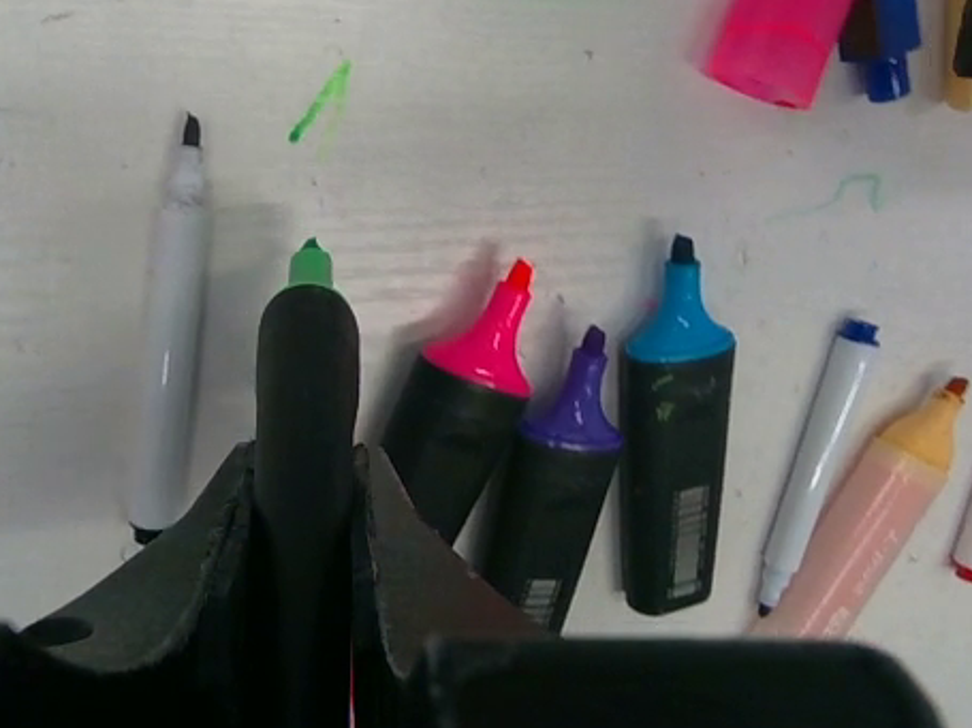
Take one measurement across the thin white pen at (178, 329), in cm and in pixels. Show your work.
Real size ≈ 1.1 cm
Opposite edges: (144, 326), (199, 331)
Size in pixels = √((199 − 144)² + (331 − 326)²) = 55 px
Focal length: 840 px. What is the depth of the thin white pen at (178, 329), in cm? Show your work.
Distance from the camera = focal length × real size ÷ size in pixels = 840 × 1.1 ÷ 55 = 16.8 cm
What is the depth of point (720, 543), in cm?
22.7
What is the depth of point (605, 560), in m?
0.217
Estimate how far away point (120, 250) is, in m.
0.163
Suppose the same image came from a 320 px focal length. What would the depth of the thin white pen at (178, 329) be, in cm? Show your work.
Distance from the camera = focal length × real size ÷ size in pixels = 320 × 1.1 ÷ 55 = 6.4 cm
